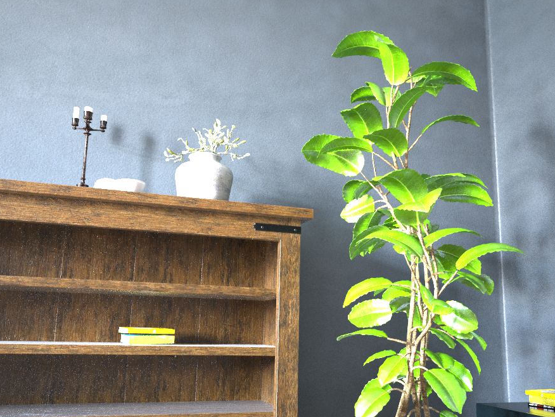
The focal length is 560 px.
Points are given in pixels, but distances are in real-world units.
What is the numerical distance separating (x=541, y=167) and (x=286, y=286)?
1584 millimetres

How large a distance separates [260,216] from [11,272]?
1.03m

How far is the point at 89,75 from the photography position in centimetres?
258

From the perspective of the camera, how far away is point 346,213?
2.48m

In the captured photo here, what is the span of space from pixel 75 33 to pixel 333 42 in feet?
4.32

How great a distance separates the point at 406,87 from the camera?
10.3ft

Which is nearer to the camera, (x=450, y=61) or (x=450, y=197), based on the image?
(x=450, y=197)

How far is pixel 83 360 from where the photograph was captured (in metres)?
2.31

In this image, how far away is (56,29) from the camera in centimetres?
258

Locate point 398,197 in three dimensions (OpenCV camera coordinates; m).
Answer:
(0.45, -0.04, 2.07)

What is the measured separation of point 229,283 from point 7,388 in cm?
98

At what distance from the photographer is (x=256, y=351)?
219 cm

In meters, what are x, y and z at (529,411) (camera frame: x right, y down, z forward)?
(1.00, 0.80, 2.21)

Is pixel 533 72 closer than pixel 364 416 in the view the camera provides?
No

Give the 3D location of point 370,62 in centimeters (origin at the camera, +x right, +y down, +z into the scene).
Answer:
(51, -80, 310)

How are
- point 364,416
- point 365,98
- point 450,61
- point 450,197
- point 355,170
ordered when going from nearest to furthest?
1. point 364,416
2. point 450,197
3. point 355,170
4. point 365,98
5. point 450,61

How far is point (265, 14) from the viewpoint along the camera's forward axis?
9.66 feet

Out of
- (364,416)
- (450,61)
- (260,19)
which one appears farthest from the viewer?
(450,61)

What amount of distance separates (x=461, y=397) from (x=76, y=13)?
2.29m

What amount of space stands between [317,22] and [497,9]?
3.81 feet

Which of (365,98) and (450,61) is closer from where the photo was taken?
(365,98)

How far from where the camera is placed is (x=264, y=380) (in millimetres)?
2490

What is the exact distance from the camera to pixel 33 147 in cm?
245
